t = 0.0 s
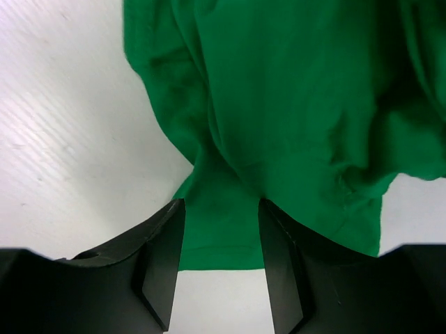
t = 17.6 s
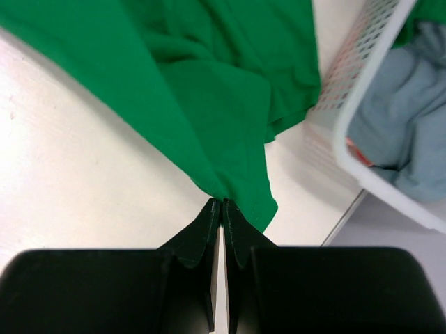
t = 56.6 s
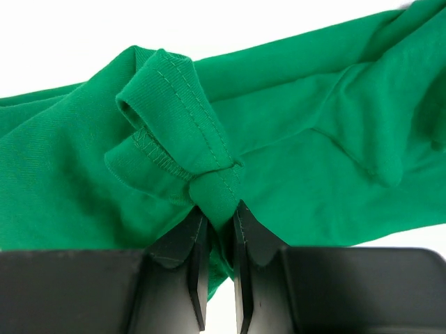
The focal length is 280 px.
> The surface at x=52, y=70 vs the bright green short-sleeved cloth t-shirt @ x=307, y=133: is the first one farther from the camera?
no
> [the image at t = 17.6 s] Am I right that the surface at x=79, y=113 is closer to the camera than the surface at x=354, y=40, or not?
yes
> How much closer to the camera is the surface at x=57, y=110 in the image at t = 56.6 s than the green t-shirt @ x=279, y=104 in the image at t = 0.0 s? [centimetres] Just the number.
2.8
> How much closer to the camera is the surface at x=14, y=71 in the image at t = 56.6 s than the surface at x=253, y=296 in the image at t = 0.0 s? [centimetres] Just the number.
11.8
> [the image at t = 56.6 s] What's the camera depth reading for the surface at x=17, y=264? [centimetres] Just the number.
3.3
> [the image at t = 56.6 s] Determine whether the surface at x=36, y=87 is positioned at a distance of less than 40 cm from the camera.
yes
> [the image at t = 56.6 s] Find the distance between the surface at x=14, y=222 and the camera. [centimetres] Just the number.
13.5
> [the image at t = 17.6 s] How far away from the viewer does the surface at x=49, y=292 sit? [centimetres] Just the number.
3.1
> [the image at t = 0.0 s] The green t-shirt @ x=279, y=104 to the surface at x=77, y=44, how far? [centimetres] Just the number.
9.8
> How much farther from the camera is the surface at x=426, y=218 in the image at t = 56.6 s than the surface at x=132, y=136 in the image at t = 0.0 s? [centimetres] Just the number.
8.3
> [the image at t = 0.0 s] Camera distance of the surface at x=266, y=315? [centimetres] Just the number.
29.5
